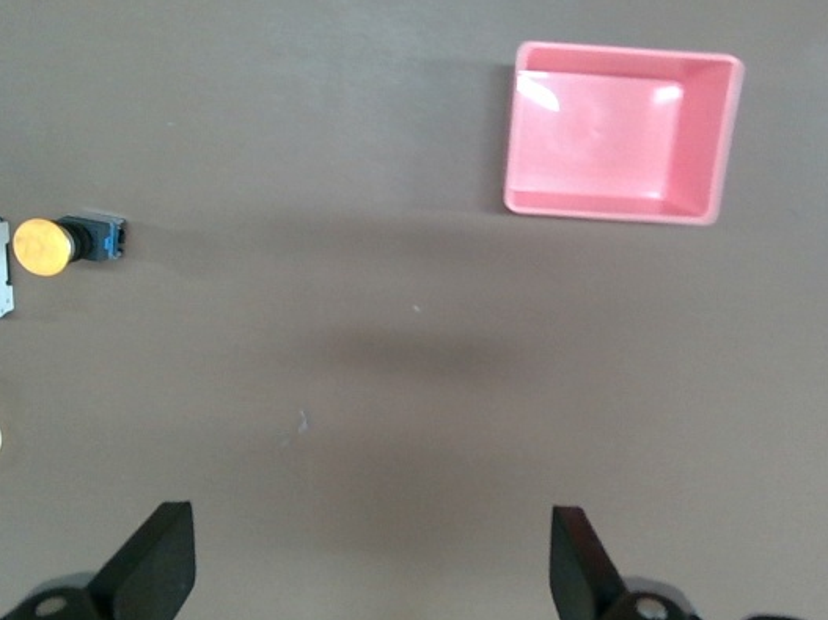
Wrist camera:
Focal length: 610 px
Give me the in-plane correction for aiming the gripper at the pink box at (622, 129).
6.8 inches right / 6.1 inches up

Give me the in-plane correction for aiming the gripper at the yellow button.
9.5 inches left / 2.7 inches up

